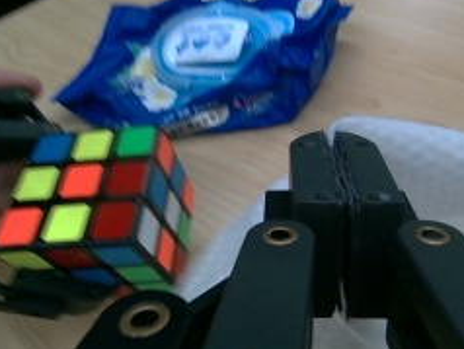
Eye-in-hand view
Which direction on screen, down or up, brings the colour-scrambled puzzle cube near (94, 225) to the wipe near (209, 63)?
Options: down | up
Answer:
up
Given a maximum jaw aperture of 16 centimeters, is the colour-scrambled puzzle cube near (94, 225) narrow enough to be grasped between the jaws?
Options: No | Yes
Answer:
Yes
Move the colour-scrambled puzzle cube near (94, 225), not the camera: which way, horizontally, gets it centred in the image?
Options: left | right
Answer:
right
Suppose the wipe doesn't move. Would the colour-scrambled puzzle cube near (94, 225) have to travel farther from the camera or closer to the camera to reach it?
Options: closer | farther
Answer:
farther
